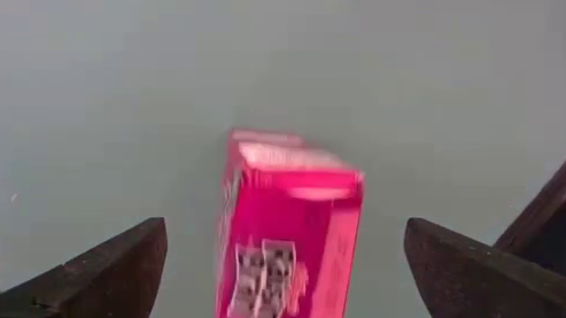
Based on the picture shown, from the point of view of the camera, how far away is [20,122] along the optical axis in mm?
214

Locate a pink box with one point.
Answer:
(285,256)

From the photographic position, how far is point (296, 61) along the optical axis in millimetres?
231

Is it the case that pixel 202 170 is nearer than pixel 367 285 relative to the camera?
Yes

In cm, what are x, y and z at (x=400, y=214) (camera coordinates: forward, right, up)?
(26.0, 7.9, -3.8)

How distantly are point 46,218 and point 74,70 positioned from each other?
9.7cm

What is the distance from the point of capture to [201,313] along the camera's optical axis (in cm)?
26.0

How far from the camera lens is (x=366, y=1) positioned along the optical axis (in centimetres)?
22.9

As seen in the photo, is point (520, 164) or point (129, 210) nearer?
point (129, 210)

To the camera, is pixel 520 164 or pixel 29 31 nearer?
pixel 29 31

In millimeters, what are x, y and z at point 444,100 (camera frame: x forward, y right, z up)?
(250, 104, 38)

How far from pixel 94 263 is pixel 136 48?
17.4 cm

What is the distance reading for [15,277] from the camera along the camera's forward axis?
0.763 feet

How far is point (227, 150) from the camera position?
23.5 cm

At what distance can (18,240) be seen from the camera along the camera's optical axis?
22.9cm

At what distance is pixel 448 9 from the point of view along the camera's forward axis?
0.237 m

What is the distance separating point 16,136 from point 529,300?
25.8cm
